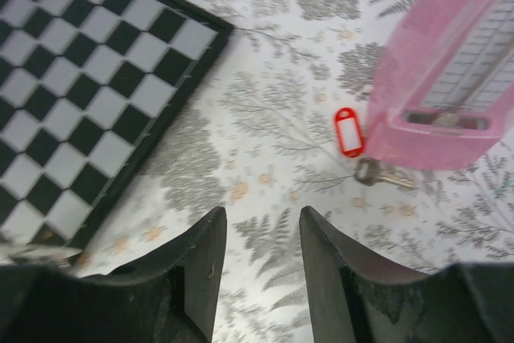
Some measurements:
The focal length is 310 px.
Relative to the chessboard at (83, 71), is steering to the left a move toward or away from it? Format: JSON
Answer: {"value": "toward"}
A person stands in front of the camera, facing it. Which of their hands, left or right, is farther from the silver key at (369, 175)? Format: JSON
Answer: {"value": "right"}
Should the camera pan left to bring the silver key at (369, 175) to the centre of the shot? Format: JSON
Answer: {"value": "no"}
